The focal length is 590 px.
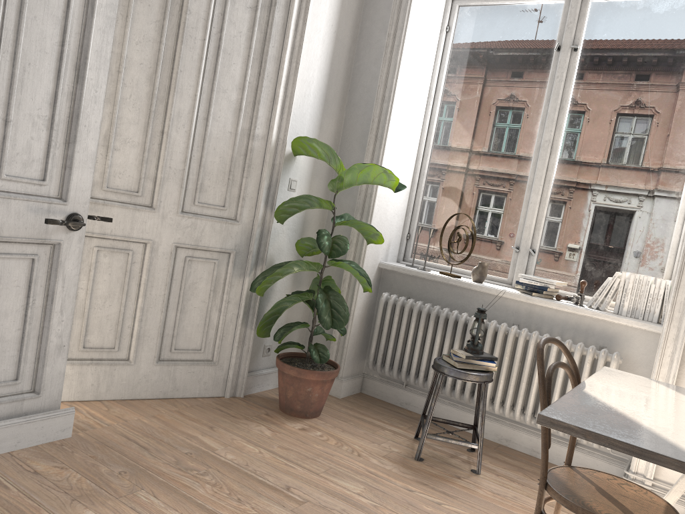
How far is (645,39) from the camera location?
11.5 feet

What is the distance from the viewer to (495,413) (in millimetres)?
3551

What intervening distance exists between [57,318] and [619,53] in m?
3.45

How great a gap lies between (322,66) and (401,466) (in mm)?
2435

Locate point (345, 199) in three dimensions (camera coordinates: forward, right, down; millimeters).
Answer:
(4032, 20, -428)

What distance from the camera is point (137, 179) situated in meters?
3.14

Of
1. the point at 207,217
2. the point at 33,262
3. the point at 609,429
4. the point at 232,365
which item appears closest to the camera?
the point at 609,429

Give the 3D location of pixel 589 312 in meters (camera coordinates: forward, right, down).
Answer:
(3.37, 1.40, 0.28)

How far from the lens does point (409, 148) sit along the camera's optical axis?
415 centimetres

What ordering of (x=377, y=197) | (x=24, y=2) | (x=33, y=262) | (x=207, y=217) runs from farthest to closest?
(x=377, y=197)
(x=207, y=217)
(x=33, y=262)
(x=24, y=2)

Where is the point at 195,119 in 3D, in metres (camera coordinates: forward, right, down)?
(3.25, -0.81, -0.78)

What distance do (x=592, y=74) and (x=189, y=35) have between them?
242cm

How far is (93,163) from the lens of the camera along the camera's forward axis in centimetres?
261

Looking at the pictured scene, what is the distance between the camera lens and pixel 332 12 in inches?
147

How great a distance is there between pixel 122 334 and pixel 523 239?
8.22ft

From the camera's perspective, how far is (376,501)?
8.66 feet

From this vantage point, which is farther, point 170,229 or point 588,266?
point 588,266

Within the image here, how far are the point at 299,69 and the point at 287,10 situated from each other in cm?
33

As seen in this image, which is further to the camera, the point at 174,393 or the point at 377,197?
the point at 377,197

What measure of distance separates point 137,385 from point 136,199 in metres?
1.03

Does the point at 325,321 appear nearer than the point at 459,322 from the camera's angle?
Yes

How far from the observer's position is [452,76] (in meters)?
4.18

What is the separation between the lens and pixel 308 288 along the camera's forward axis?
410 cm
